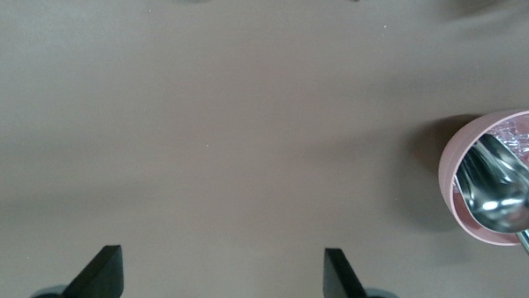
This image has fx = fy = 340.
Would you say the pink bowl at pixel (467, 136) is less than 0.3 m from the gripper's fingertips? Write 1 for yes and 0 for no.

0

